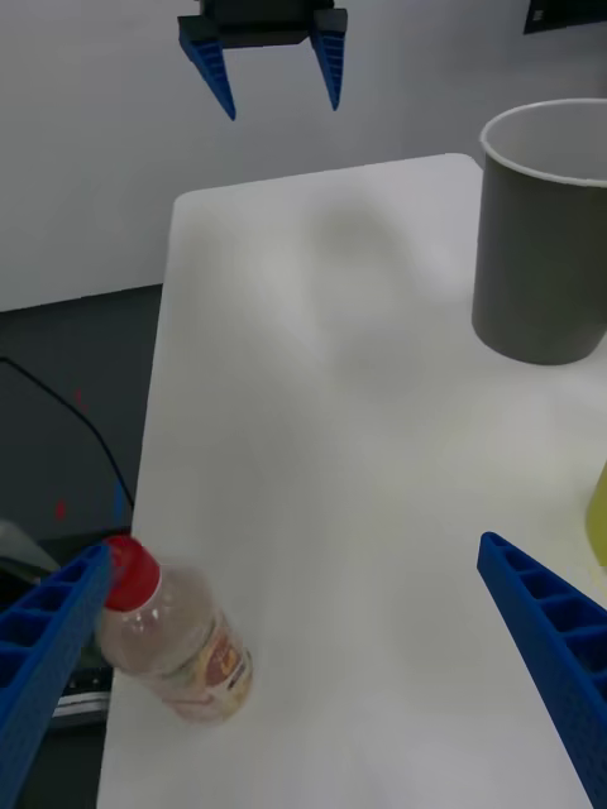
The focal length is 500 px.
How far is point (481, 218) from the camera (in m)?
0.550
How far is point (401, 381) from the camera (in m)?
0.598
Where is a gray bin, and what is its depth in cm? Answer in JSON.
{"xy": [541, 242], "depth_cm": 47.6}
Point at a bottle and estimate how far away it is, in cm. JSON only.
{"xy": [170, 638], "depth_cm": 26.3}
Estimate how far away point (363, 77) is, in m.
1.649
